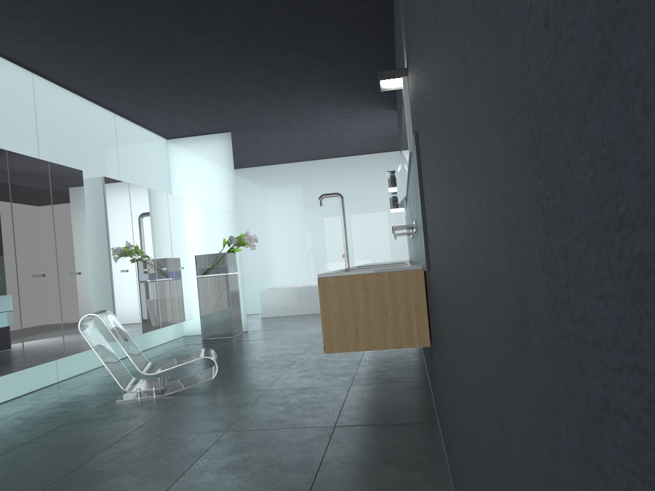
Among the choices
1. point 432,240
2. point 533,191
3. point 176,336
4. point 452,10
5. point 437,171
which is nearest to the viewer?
point 533,191

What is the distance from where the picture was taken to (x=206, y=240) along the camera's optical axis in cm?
1073

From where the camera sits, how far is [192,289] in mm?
10775

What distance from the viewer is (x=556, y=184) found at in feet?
1.79

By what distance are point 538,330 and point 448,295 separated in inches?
54.2

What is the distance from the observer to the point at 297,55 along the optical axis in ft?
23.3

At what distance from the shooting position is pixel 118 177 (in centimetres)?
881

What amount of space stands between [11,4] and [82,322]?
3.02 metres

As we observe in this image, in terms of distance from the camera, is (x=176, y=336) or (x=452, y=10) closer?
(x=452, y=10)

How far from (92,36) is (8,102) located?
51.0 inches

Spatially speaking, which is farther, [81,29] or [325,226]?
[325,226]

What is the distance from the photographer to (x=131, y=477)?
334 cm

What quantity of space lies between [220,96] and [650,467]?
8.73 meters

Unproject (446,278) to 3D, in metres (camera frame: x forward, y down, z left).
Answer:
(2.06, 0.07, -0.43)

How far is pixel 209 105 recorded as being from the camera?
29.2 feet

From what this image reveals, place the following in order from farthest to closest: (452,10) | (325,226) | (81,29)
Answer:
(325,226)
(81,29)
(452,10)

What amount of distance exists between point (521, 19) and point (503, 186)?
254 mm

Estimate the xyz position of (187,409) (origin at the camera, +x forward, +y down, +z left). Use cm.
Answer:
(490, 131, 121)

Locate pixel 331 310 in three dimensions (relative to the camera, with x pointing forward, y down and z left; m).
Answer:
(3.94, 0.36, -0.03)

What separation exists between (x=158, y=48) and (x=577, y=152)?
6.84 m

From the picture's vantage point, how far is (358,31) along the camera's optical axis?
6.53 metres

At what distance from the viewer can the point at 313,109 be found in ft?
31.6

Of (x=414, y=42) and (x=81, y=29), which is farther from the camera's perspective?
(x=81, y=29)
